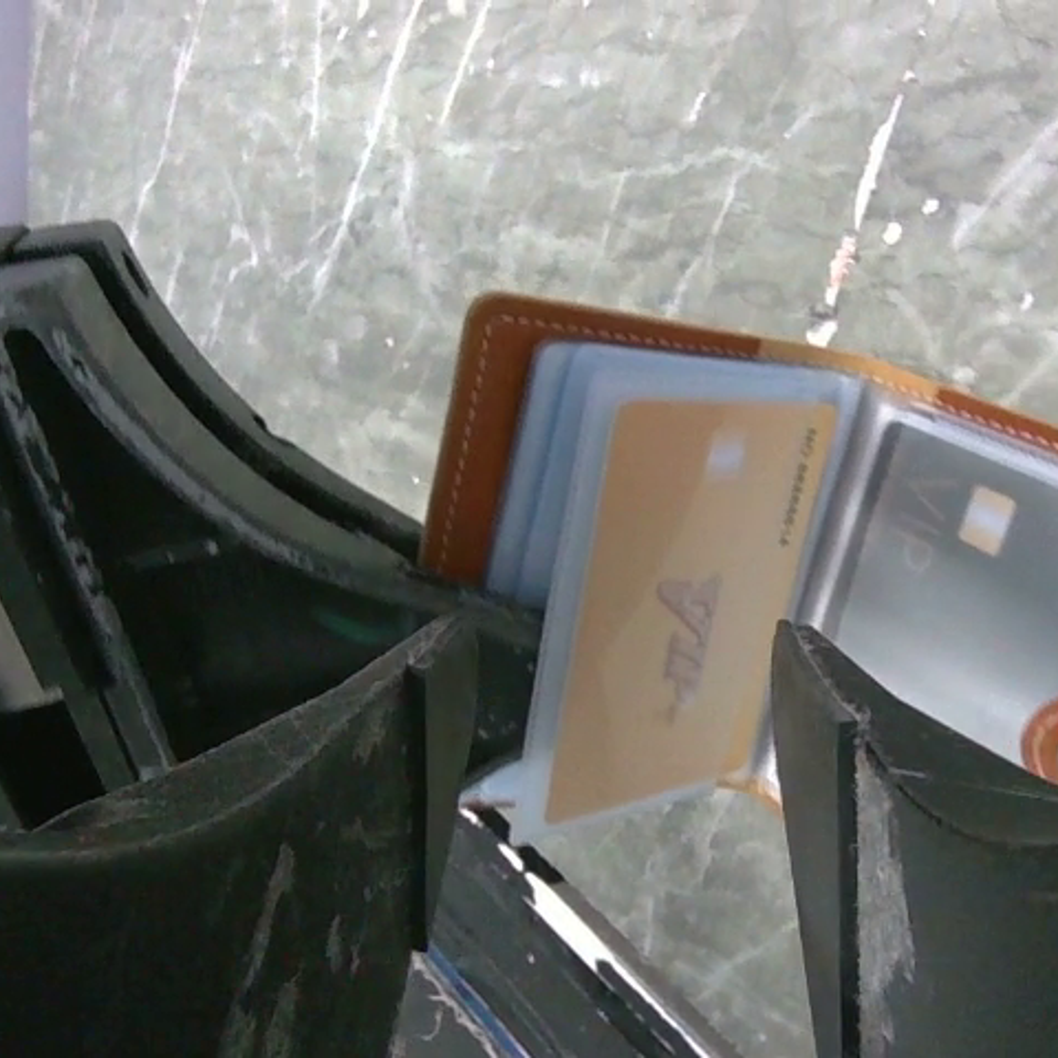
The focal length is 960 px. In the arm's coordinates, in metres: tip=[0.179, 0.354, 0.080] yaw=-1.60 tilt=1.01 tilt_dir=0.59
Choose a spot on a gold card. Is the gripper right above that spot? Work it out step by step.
Gold card: at (715, 468)
Spot straight below the gripper: (858, 586)
Error right in the picture: about -0.009 m
Error up in the picture: about 0.026 m
Picture right, in the arm's axes = (cos(yaw), sin(yaw)) = (cos(-1.60), sin(-1.60)) = (-0.029, -1.000)
Picture up, in the arm's axes = (-sin(yaw), cos(yaw)) = (1.000, -0.029)
Move = error right * picture right + error up * picture up = -0.009 * (-0.029, -1.000) + 0.026 * (1.000, -0.029) = (0.026, 0.008) m
Target = tip + move = (0.179, 0.354) + (0.026, 0.008) = (0.205, 0.362) m
Distance to move = sqrt(0.026^2 + 0.008^2) = 0.027 m
Lined up (within 0.02 m)? 0.027 >= 0.02, so no
